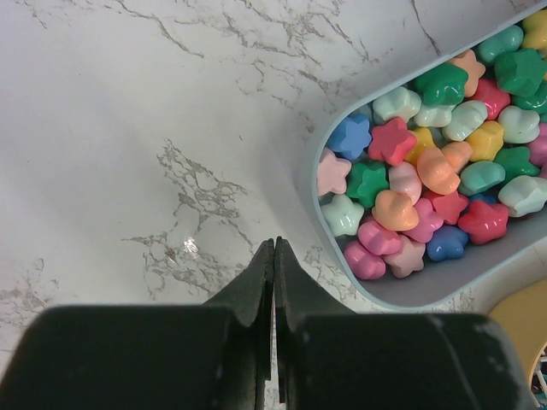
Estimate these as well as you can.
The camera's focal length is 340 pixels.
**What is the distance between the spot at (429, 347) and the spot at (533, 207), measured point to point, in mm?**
180 mm

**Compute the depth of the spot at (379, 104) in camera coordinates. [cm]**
16.3 cm

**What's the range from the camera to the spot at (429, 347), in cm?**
3.2 cm

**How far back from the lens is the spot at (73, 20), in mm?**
157 mm

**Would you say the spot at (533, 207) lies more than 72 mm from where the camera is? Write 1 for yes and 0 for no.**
1

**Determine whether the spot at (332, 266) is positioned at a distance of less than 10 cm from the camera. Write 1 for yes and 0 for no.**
0

